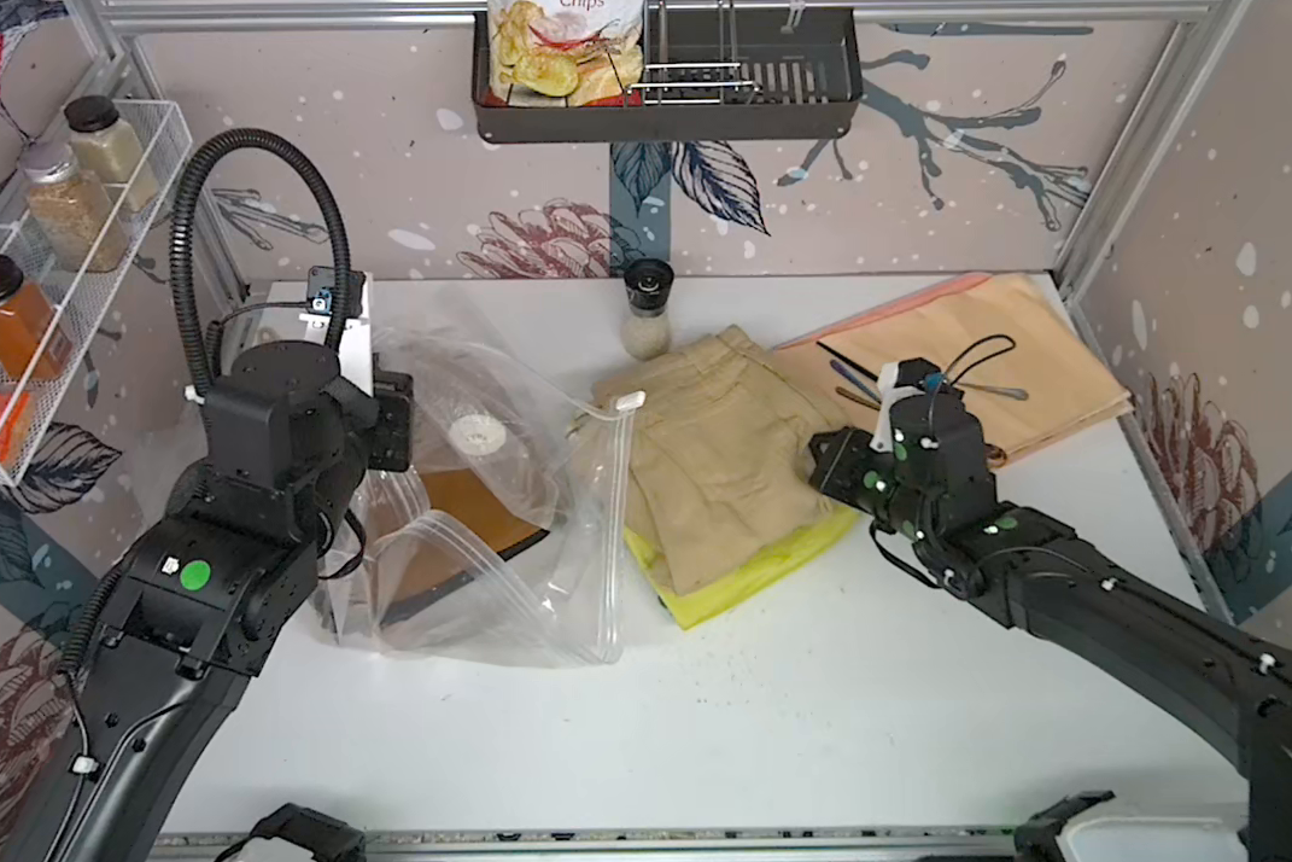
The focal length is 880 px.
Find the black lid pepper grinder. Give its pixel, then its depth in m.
(648, 279), 1.078 m
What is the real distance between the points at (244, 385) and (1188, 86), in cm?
106.6
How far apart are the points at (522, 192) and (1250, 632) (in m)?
0.99
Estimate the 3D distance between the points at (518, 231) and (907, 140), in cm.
53.6
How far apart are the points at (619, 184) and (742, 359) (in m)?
0.34
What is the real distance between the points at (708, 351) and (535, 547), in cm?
29.5
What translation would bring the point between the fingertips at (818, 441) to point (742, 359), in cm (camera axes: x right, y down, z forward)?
-6.2, -8.2, 9.3
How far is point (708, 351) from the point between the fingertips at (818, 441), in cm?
18.3
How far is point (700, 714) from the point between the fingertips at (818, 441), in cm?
29.3
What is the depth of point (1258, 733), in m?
0.43
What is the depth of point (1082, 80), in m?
1.08
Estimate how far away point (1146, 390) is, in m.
1.11
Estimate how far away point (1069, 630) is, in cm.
57.0
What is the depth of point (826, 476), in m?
0.77
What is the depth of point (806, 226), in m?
1.24
